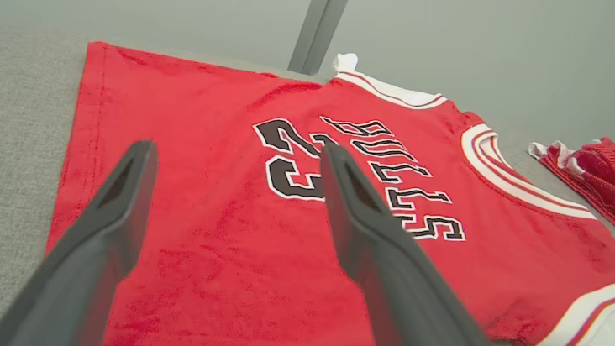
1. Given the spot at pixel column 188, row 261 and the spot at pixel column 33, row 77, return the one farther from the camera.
spot at pixel column 33, row 77
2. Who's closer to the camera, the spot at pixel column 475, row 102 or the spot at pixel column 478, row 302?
spot at pixel column 478, row 302
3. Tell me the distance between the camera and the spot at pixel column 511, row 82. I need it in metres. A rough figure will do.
0.96
